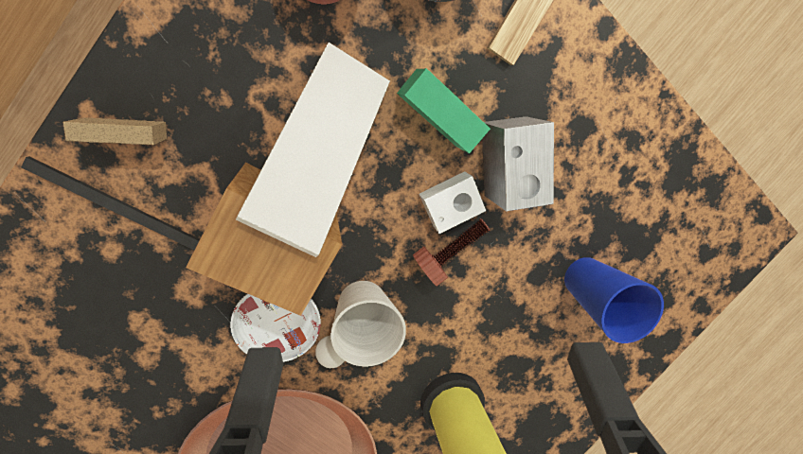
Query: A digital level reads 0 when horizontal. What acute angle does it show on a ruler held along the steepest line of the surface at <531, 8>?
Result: 0°
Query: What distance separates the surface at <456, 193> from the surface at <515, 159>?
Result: 7.9 cm
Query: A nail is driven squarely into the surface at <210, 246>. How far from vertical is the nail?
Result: 0°
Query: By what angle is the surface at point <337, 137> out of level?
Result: 40°
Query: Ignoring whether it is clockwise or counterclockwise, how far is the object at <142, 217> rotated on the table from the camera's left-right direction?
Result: 33°
